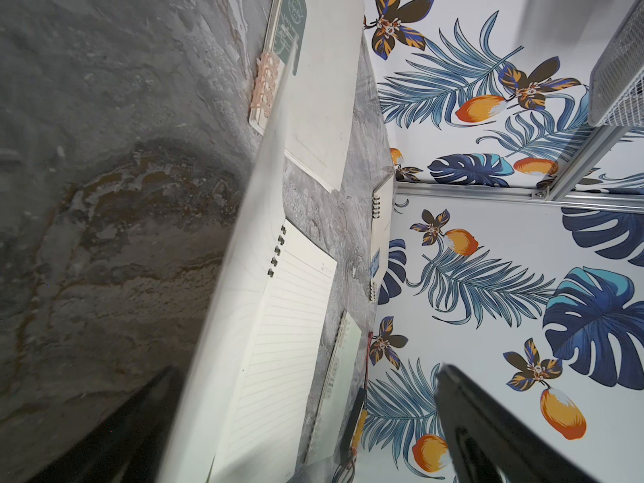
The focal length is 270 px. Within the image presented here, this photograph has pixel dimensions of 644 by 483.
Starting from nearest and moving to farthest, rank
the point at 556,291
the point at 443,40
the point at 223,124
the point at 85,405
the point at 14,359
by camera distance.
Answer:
the point at 14,359 → the point at 85,405 → the point at 223,124 → the point at 443,40 → the point at 556,291

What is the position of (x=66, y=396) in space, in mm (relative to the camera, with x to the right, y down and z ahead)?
(-115, 65, 120)

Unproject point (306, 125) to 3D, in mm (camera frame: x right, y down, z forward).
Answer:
(-17, -114, 276)

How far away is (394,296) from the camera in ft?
2.747

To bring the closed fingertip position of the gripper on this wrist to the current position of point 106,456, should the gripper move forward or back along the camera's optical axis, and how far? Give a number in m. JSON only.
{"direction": "back", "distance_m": 0.035}

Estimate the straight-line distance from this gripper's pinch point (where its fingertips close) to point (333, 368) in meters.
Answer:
0.398

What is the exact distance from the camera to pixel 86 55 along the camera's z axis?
0.351 ft

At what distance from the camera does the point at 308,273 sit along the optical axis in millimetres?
334

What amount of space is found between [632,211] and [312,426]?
879 millimetres

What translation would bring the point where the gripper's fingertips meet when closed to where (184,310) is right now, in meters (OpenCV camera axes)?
(-0.085, -0.005, 0.075)

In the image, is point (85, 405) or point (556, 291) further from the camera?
point (556, 291)

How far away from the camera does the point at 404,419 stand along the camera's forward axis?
74.2 cm

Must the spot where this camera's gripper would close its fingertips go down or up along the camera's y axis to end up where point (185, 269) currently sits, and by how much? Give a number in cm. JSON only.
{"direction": "up", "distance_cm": 3.0}

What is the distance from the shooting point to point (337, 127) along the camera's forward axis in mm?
348

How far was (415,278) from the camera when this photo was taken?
32.62 inches

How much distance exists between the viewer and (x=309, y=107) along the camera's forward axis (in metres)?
0.277

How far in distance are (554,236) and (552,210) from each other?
0.224 ft

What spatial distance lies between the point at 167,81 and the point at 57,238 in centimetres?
9.0

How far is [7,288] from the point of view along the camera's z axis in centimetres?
9.7

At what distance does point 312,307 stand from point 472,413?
29.0 centimetres

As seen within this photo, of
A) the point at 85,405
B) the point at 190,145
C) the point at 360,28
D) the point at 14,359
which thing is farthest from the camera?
the point at 360,28

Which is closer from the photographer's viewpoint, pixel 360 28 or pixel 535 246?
pixel 360 28

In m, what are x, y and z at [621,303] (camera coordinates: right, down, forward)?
(0.685, 0.131, 0.651)

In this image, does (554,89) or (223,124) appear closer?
(223,124)

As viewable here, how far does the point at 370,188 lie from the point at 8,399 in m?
0.527

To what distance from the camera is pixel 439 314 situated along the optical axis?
2.557 feet

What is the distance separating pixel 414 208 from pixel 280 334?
0.716 meters
